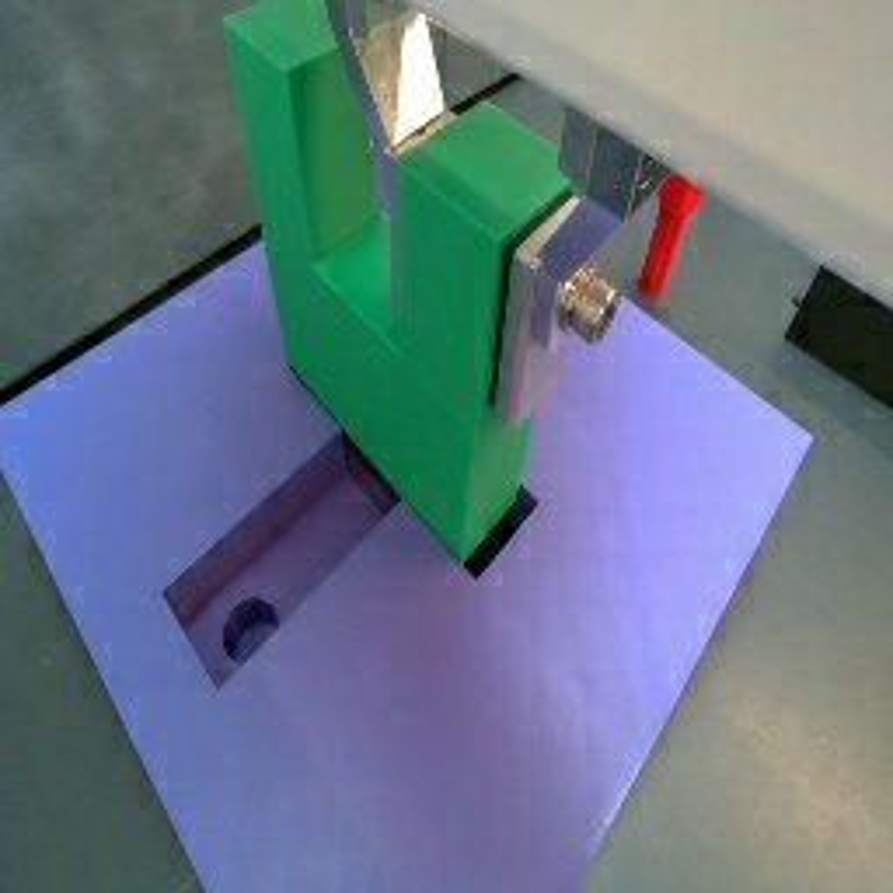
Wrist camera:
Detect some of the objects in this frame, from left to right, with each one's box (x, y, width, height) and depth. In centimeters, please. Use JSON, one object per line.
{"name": "purple square board", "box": [0, 248, 809, 645], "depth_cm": 15.8}
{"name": "red plastic peg", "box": [638, 174, 63, 123], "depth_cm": 29.7}

